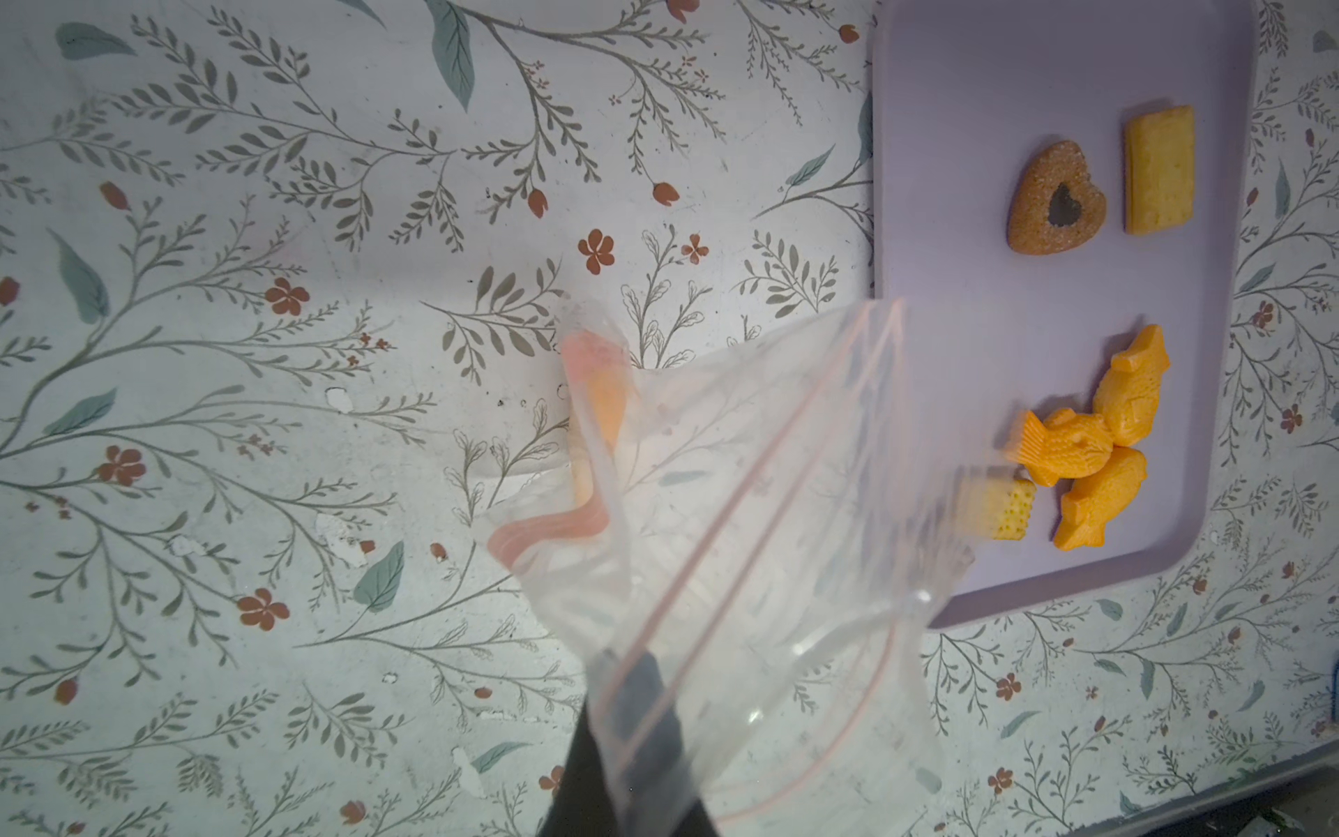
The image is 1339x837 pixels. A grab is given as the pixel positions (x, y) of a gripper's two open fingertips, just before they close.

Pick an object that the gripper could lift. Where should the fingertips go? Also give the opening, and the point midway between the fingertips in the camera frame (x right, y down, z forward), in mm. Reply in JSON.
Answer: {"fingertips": [[1028, 116], [1085, 274]], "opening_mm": 83, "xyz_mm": [211, -101, 234]}

